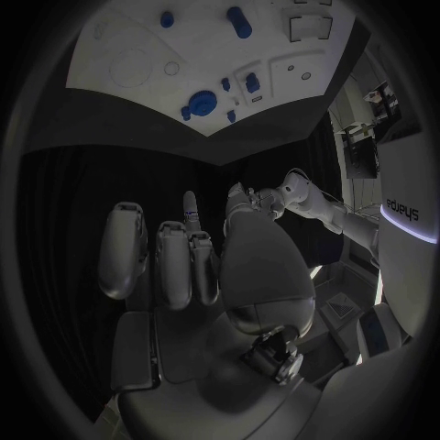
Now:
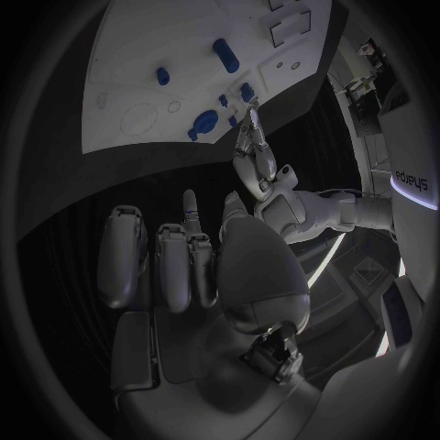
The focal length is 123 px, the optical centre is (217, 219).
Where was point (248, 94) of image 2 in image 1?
[254, 84]
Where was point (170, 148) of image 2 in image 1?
[160, 121]
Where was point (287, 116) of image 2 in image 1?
[285, 136]
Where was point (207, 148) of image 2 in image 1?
[199, 139]
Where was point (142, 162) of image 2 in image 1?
[126, 127]
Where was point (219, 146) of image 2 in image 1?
[211, 143]
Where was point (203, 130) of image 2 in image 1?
[198, 111]
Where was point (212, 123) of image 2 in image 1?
[209, 106]
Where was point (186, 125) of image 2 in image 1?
[181, 98]
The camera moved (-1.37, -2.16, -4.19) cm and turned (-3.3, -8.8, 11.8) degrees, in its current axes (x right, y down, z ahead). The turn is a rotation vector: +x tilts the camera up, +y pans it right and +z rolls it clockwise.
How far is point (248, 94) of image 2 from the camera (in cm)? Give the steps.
In image 1: (254, 84)
Lens distortion: too large to triangulate
Depth by eye: about 18.0 cm
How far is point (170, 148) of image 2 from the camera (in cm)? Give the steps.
In image 1: (160, 121)
Lens distortion: too large to triangulate
Depth by eye: about 29.1 cm
